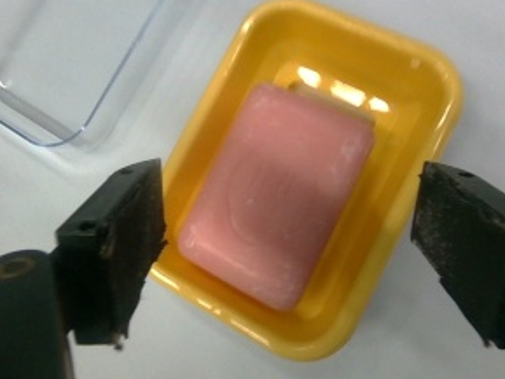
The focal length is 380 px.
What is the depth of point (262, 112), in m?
0.146
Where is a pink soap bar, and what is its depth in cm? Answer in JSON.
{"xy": [278, 213], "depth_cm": 13.9}
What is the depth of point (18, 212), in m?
0.204
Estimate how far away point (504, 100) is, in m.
0.170
